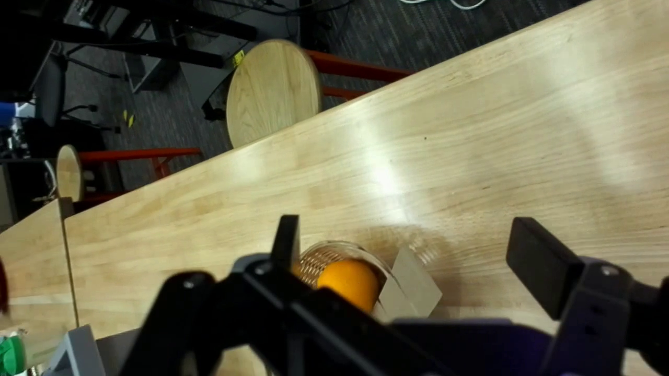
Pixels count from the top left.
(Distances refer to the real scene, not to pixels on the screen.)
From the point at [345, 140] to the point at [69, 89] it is 141.8 inches.
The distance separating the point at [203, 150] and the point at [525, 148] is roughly 76.7 inches.
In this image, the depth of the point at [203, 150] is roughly 80.3 inches.
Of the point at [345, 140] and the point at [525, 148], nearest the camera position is the point at [525, 148].
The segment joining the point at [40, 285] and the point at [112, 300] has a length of 20.2 inches.
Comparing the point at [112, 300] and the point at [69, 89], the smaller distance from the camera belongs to the point at [112, 300].
